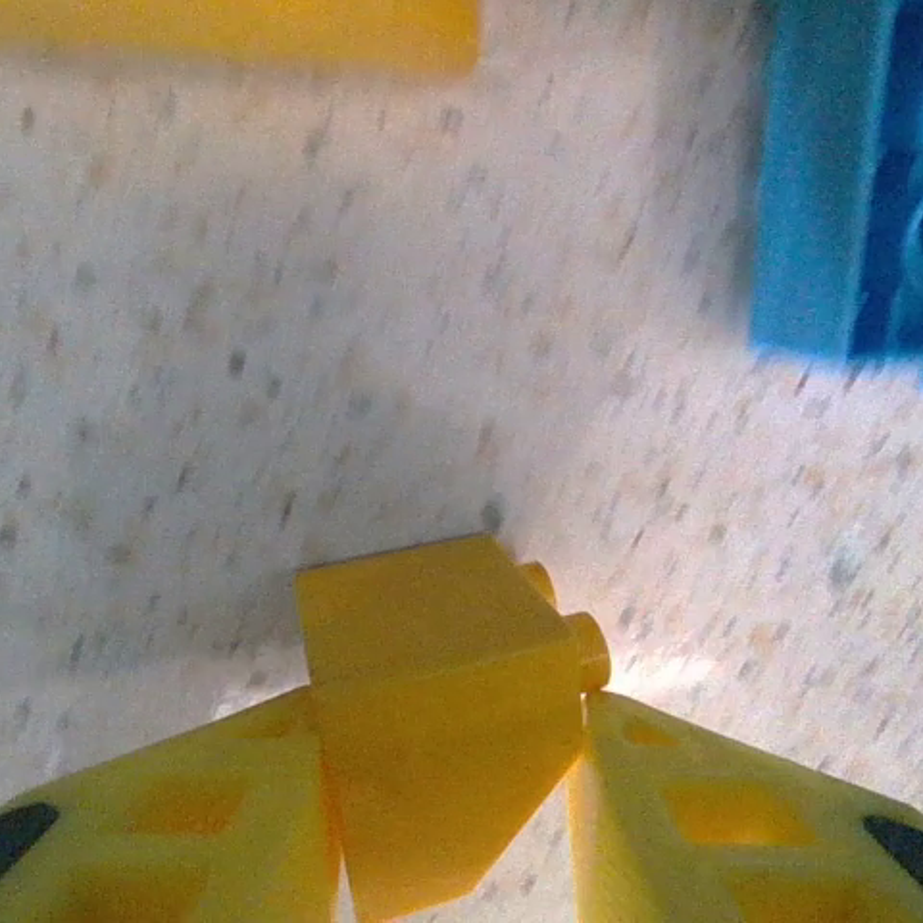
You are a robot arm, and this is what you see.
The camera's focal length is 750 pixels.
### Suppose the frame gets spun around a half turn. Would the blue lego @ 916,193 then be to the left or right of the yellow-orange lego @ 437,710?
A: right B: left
B

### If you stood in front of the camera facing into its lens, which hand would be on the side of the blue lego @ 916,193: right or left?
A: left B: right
A

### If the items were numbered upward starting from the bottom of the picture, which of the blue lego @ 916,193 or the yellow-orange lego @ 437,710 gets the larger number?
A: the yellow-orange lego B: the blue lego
B

